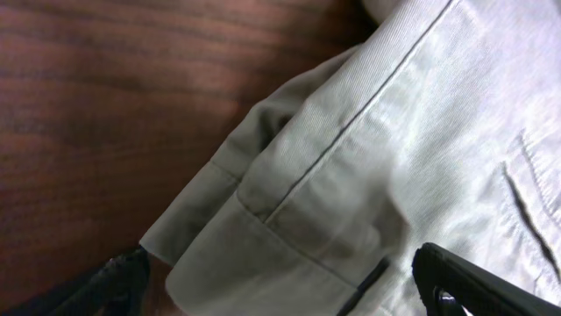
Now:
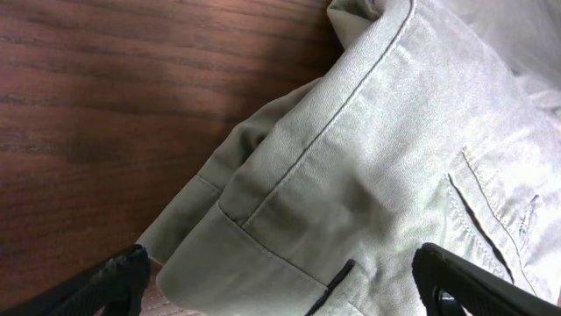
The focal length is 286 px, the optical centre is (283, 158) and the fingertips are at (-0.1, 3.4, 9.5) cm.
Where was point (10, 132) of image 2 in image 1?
out of view
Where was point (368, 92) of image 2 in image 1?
[420, 60]
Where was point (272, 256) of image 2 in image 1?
[298, 256]
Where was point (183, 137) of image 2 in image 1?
[193, 118]
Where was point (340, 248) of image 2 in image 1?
[374, 247]
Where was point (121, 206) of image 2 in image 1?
[124, 195]
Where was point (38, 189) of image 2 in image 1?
[29, 174]
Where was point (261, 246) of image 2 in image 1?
[287, 245]
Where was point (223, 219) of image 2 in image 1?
[242, 213]
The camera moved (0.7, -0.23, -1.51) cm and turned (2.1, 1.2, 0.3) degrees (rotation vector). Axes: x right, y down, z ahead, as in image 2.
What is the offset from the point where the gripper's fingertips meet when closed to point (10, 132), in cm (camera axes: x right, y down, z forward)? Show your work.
In image 1: out of view, so can't triangulate
Estimated depth ≈ 10.2 cm
Right of the camera ≈ -9.9 cm
Down from the camera ≈ -1.0 cm
From the fingertips = (right, down, depth) − fingertips = (-9.9, -1.0, 10.2) − (-0.1, 3.4, 9.5) = (-9.8, -4.4, 0.7) cm
Is that point where the fingertips would close? no
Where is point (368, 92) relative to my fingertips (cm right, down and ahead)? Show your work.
In image 1: (420, 60)
Lens distortion: small
Without the rotation = (420, 60) rotated by (-2.1, -1.2, -0.3) degrees = (411, 72)
Shift in x = 411 − 368 = 43 px
Pixels from centre = 411 − 283 = 128 px
Depth = (focal length × move right − pixels from centre × move ahead) ÷ shift = (286 × 0.7 − 128 × (-1.51)) ÷ 43 = (200.2 − (-193.28)) ÷ 43 = 393.48 ÷ 43 = 9.2 cm
Right of the camera = (x − centre x) × depth ÷ focal length = (368 − 283) × 9.2 ÷ 286 = 2.7 cm
Down from the camera = (y − centre y) × depth ÷ focal length = (92 − 158) × 9.2 ÷ 286 = -2.1 cm
From the fingertips = (right, down, depth) − fingertips = (2.7, -2.1, 9.2) − (-0.1, 3.4, 9.5) = (2.8, -5.5, -0.3) cm
Is that point where the fingertips would close? no
